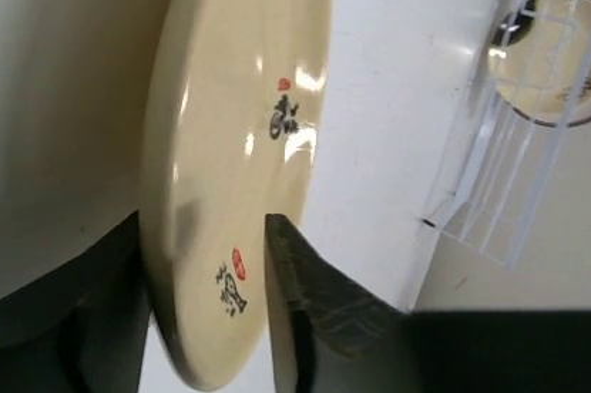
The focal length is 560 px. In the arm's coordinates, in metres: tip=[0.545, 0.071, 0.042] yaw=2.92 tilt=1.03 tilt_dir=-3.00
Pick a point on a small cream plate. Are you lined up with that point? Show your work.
Small cream plate: at (237, 81)
Where the gripper would land, going straight down: (201, 222)
Gap right in the picture: about 0.034 m
Gap up in the picture: about 0.025 m
Picture right, in the arm's axes = (cos(yaw), sin(yaw)) = (cos(2.92), sin(2.92)) = (-0.976, 0.220)
Picture up, in the arm's axes = (-sin(yaw), cos(yaw)) = (-0.220, -0.976)
Move = gap right * picture right + gap up * picture up = 0.034 * (-0.976, 0.220) + 0.025 * (-0.220, -0.976) = (-0.039, -0.017) m
Goal = tip + move = (0.545, 0.071) + (-0.039, -0.017) = (0.506, 0.054) m
Distance to move = sqrt((-0.039)^2 + (-0.017)^2) = 0.043 m
Lined up (within 0.02 m)? 0.043 >= 0.02, so no
